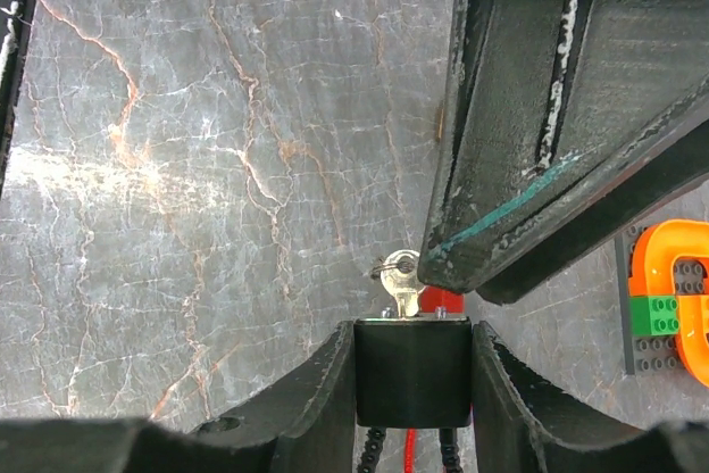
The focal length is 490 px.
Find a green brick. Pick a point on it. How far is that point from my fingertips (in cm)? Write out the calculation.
Where the fingertips would meet: pixel (416, 329), depth ≈ 15.0 cm
Green brick: pixel (652, 307), depth ≈ 38.6 cm
Forward = object depth − fingertip depth = 38.6 − 15.0 = 23.6 cm
Right of the fingertips ≈ 18.4 cm
Down from the fingertips ≈ 0.9 cm
Straight-line distance = √(forward² + right² + down²) = √(23.6² + 18.4² + 0.9²) = 29.9 cm
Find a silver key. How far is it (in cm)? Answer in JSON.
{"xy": [398, 270], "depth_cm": 14.3}
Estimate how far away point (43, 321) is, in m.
0.241
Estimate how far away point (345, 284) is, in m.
0.310
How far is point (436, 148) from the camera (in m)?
0.352
